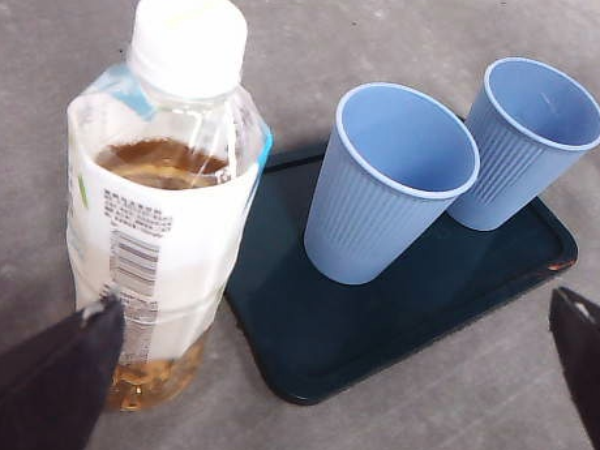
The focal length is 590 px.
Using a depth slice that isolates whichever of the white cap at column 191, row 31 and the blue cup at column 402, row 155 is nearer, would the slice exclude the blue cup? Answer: Yes.
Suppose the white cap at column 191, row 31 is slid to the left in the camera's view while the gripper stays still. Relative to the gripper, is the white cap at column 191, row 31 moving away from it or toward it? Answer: Away from it.
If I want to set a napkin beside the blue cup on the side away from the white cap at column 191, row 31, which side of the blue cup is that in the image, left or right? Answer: Right.
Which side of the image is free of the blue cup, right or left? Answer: Left.
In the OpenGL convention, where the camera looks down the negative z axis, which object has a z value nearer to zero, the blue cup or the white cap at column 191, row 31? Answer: The white cap.
